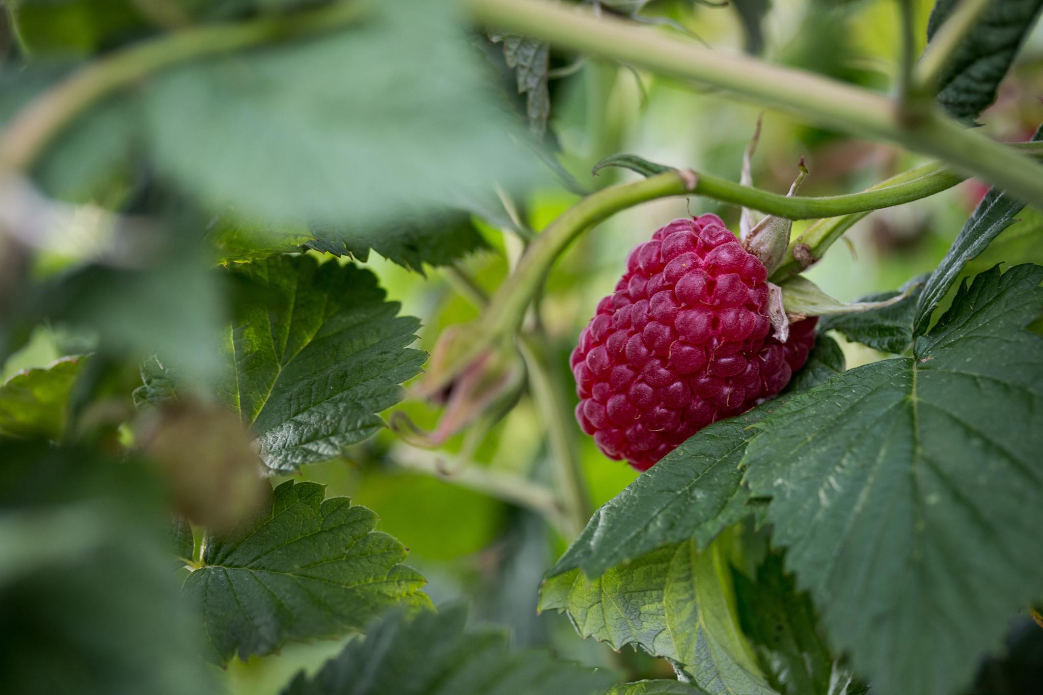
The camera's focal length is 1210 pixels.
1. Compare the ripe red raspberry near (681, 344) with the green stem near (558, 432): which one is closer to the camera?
The ripe red raspberry
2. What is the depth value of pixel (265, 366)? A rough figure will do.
10 cm
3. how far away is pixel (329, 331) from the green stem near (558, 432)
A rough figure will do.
4 cm
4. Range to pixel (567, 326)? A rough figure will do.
19 cm
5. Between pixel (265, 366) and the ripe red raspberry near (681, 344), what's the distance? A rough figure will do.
3 cm
